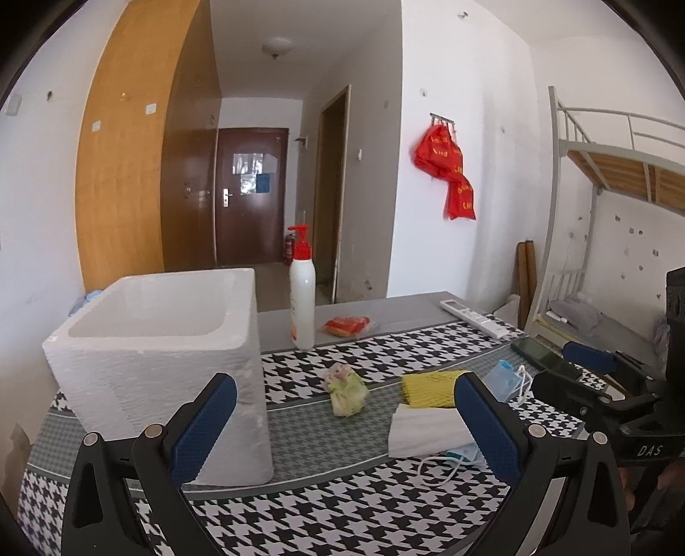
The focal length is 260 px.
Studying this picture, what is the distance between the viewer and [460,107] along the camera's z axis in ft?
4.25

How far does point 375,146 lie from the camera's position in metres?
1.51

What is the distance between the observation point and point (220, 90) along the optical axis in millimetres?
2357

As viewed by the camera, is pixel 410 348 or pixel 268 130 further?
pixel 268 130

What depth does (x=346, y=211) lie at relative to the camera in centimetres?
204.1

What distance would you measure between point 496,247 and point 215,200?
3.47 metres

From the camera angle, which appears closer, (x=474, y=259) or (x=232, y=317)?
(x=232, y=317)

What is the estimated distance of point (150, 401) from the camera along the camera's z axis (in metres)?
0.13

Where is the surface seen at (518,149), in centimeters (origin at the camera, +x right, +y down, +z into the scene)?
(146.8, -125.0, 160.3)

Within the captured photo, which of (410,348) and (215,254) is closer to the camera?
(410,348)

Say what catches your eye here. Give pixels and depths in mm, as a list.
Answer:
- open white foam box (163, 364): 127 mm

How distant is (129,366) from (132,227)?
4.483 ft

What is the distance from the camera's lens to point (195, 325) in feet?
0.91

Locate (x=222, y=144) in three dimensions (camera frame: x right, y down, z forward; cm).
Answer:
(-170.7, -214.8, 295.4)

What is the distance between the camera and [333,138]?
8.053ft

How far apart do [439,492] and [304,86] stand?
3.88 m

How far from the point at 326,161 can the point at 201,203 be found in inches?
54.39

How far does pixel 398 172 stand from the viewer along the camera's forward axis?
1334mm
